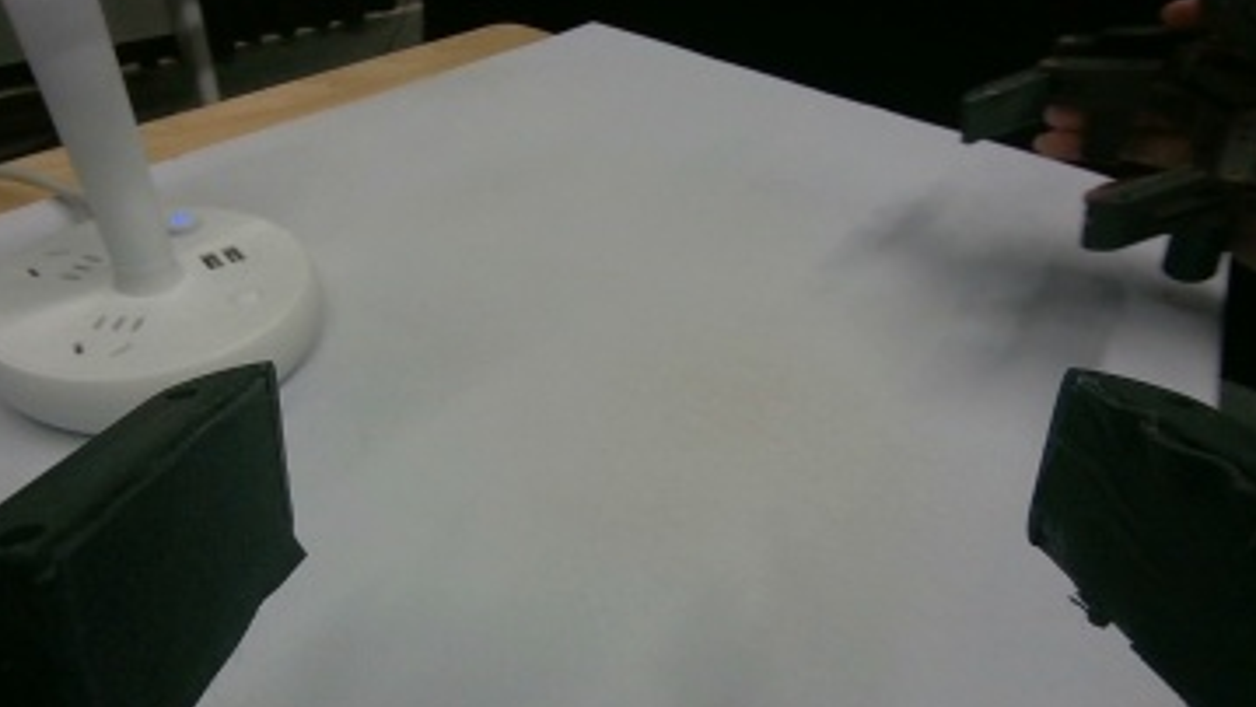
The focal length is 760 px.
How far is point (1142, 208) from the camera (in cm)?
27.8
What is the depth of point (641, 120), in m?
0.509
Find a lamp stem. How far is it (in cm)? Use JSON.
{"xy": [61, 22], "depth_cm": 21.7}
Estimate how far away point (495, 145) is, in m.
0.462
